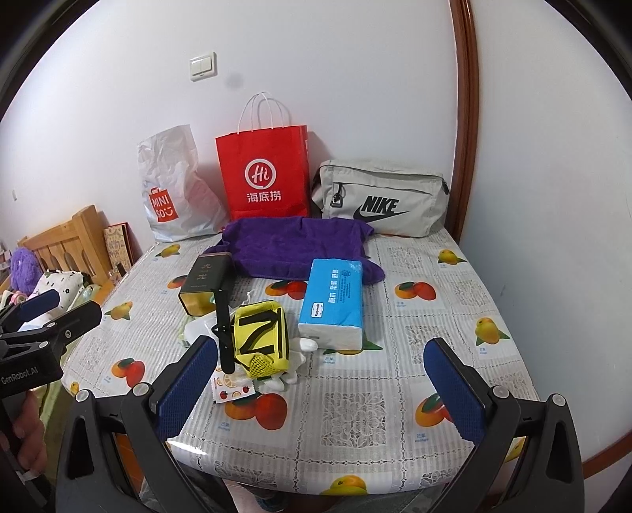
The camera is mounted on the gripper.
Moving a pointer leftward across the image, is the blue tissue pack reached after the fruit-print sachet at (232, 389)?
No
Sharing only one half of the picture, left or right, which half would mostly show the white Miniso bag at (169, 190)?
Left
